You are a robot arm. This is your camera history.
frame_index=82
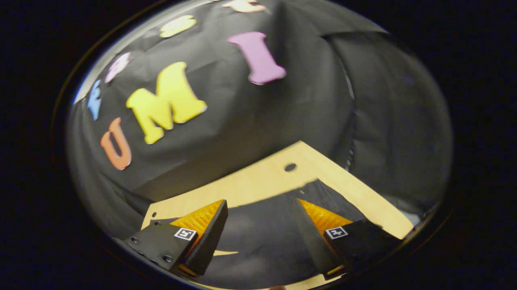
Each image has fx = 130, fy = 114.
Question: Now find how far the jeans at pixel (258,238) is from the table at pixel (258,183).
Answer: Approximately 0.249 m.

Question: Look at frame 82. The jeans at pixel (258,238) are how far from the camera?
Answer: Approximately 0.264 m.

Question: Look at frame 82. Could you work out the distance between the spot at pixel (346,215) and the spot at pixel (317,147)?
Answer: Approximately 0.496 m.

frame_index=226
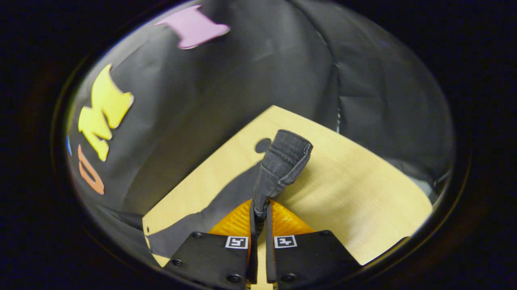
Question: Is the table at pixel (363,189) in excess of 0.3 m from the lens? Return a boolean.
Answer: False

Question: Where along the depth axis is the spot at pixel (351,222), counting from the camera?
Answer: Approximately 0.124 m.

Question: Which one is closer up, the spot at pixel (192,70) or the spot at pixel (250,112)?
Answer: The spot at pixel (192,70).

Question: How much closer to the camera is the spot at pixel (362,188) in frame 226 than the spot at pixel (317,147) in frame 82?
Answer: 0.511 m.

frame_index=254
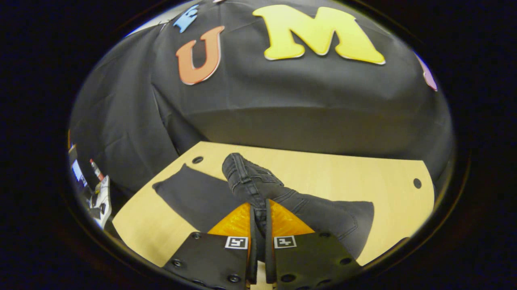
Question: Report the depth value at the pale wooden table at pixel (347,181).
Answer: Approximately 0.285 m.

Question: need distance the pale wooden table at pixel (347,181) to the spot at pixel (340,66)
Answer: Approximately 0.357 m.

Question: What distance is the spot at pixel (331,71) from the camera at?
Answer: Approximately 0.244 m.

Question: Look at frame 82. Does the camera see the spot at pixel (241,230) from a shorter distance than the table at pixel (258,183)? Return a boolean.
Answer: True

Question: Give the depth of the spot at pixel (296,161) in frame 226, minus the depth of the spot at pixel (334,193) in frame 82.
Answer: -0.177 m.

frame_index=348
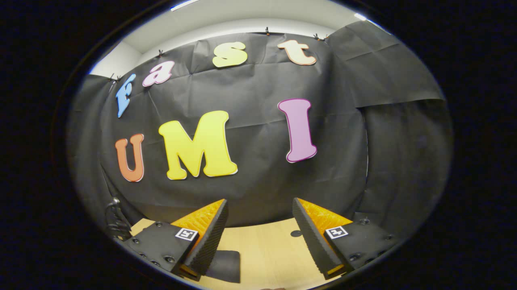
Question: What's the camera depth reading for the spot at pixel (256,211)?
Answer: Approximately 0.557 m.

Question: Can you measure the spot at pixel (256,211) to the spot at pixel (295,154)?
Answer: Approximately 0.363 m.

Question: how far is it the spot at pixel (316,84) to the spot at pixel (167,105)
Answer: Approximately 0.774 m.

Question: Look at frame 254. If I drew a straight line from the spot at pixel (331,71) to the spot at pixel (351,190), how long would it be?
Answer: Approximately 0.359 m.

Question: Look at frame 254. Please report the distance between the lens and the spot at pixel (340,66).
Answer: Approximately 0.222 m.

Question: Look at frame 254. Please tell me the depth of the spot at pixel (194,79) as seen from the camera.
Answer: Approximately 0.428 m.

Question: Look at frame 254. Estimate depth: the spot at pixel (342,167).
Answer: Approximately 0.338 m.

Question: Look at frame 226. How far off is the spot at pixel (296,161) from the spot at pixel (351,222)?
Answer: Approximately 0.150 m.

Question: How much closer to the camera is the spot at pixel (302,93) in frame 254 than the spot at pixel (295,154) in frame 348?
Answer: 0.226 m.

